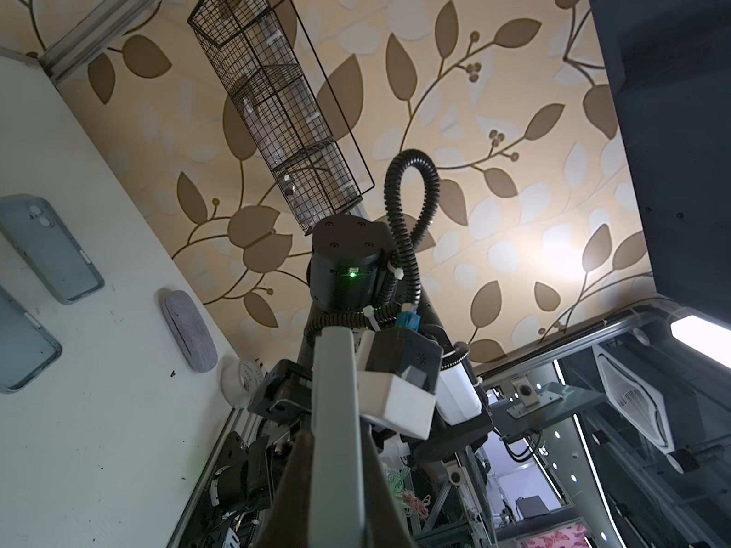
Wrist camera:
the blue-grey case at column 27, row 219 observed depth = 428 millimeters
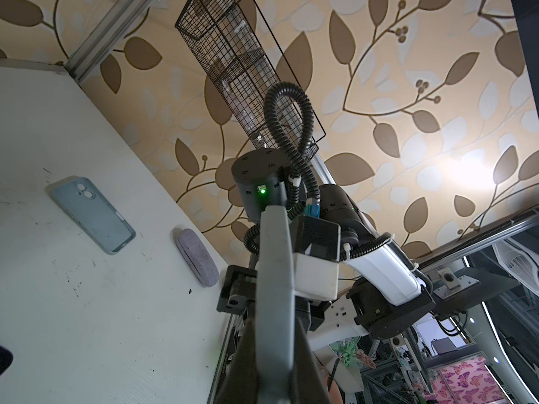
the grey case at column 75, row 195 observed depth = 426 millimeters
